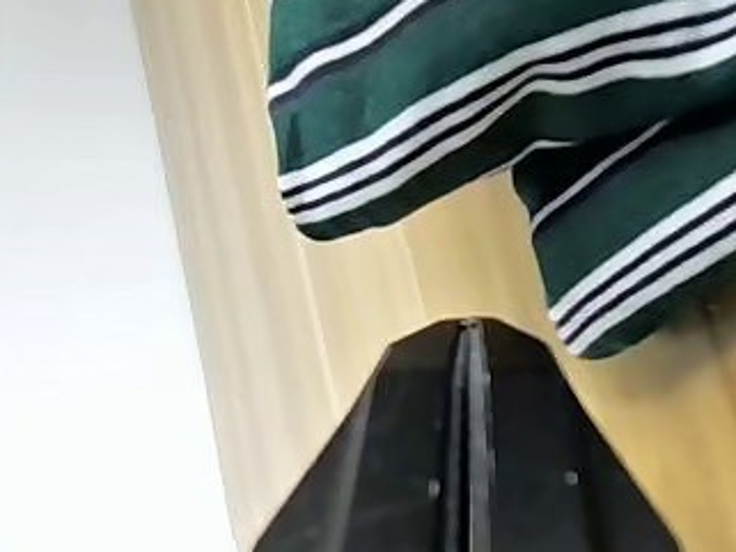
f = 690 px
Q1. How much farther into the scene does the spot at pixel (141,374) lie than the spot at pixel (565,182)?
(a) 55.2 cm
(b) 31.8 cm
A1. (a) 55.2 cm

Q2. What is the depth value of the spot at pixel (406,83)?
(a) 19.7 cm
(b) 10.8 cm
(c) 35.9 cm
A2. (b) 10.8 cm

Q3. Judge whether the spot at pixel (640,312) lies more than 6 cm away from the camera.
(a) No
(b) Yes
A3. (b) Yes

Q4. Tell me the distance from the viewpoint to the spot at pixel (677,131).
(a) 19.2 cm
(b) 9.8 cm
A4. (b) 9.8 cm

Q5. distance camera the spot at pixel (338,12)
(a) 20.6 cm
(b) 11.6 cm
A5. (b) 11.6 cm

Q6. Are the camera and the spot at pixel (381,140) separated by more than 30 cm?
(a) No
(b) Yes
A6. (a) No

